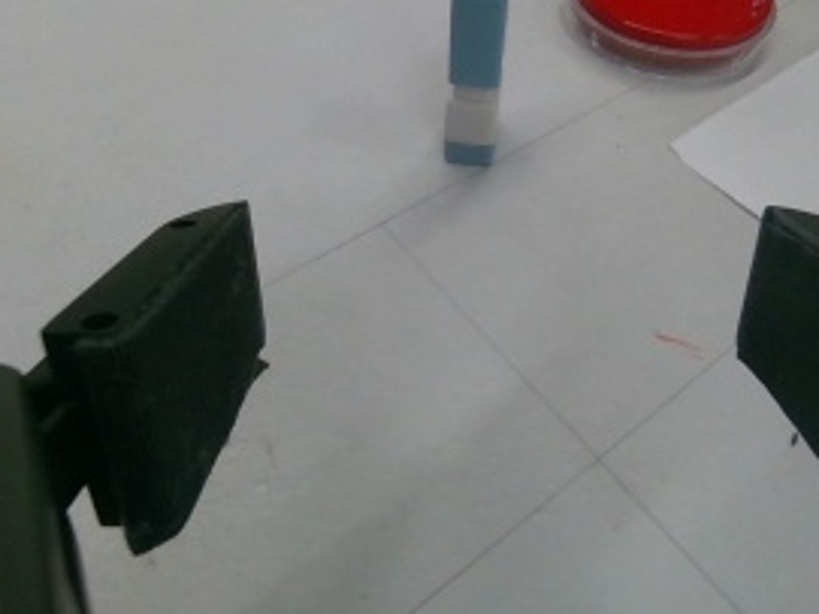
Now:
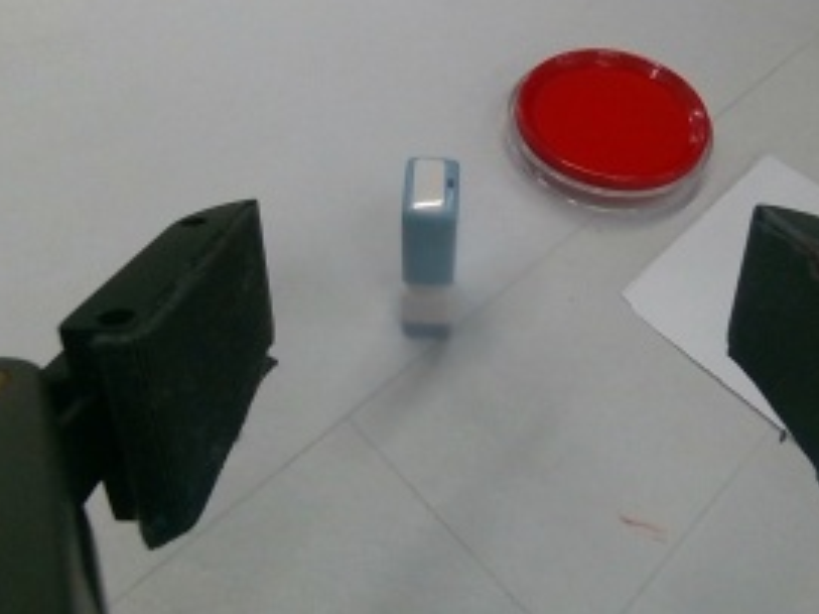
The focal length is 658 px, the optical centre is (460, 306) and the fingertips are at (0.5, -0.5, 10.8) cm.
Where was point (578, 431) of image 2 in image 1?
[616, 255]
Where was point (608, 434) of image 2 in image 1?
[647, 261]
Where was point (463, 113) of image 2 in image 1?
out of view
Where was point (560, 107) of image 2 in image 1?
out of view
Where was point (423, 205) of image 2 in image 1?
out of view
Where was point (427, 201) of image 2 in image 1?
out of view
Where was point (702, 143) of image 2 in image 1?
[766, 10]
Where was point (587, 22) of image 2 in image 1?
out of view
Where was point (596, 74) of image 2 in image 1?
out of view
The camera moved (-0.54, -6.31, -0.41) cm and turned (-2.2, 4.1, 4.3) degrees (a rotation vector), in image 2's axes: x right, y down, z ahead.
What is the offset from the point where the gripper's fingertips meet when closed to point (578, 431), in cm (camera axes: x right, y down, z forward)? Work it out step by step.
Same point in image 1: (616, 255)
Lens distortion: small
With the camera's turn undone = (616, 255) rotated by (2.2, -4.1, -4.3) degrees = (562, 221)
Disparity in y = 221 − 431 = -210 px
Pixels from centre = 221 − 306 = -85 px
Depth = (focal length × move down − pixels from centre × move ahead) ÷ disparity = (658 × (-6.31) − (-85) × (-0.41)) ÷ (-210) = (-4151.98 − 34.85) ÷ (-210) = -4186.83 ÷ (-210) = 19.9 cm
Right of the camera = (x − centre x) × depth ÷ focal length = (578 − 460) × 19.9 ÷ 658 = 3.6 cm
Down from the camera = (y − centre y) × depth ÷ focal length = (431 − 306) × 19.9 ÷ 658 = 3.8 cm
Offset = (right, down, depth) − fingertips = (3.6, 3.8, 19.9) − (0.5, -0.5, 10.8) = (3.1, 4.3, 9.1) cm
Would closing now pinch that exact spot? no
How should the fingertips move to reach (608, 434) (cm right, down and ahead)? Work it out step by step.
Same point in image 1: (647, 261)
Lens distortion: small
With the camera's turn undone = (647, 261) rotated by (2.2, -4.1, -4.3) degrees = (593, 225)
Disparity in y = 225 − 434 = -209 px
Pixels from centre = 225 − 306 = -81 px
Depth = (focal length × move down − pixels from centre × move ahead) ÷ disparity = (658 × (-6.31) − (-81) × (-0.41)) ÷ (-209) = (-4151.98 − 33.21) ÷ (-209) = -4185.19 ÷ (-209) = 20.0 cm
Right of the camera = (x − centre x) × depth ÷ focal length = (608 − 460) × 20.0 ÷ 658 = 4.5 cm
Down from the camera = (y − centre y) × depth ÷ focal length = (434 − 306) × 20.0 ÷ 658 = 3.9 cm
Offset = (right, down, depth) − fingertips = (4.5, 3.9, 20.0) − (0.5, -0.5, 10.8) = (4.0, 4.4, 9.2) cm
Would closing now pinch that exact spot? no
